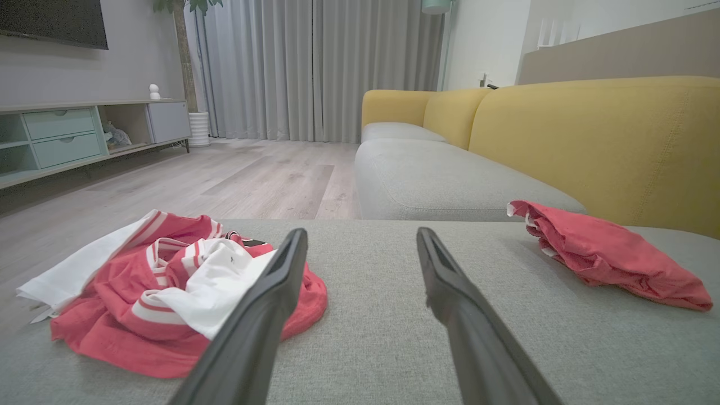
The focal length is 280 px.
Am I right that the point at (347, 33) is closer to the camera than the crumpled garment at (169, 292), or not? Return a boolean.
False
Between the TV cabinet at (84, 135) and the point at (102, 220), what's closest to the camera?
The point at (102, 220).
The crumpled garment at (169, 292) to the TV cabinet at (84, 135), how far?
2.14 m.
Give me the direct distance from the point at (496, 115) to the point at (365, 154).
0.68 m.
distance from the point at (157, 21) to the point at (347, 33)?
1.99 m.
Q: distance between the point at (102, 220) and the point at (505, 220)?
1.69 m.
Distance of the point at (84, 69) from the lens?
1.89 m.
Identify the one closer to the camera: the point at (496, 115) or the point at (157, 21).
The point at (496, 115).
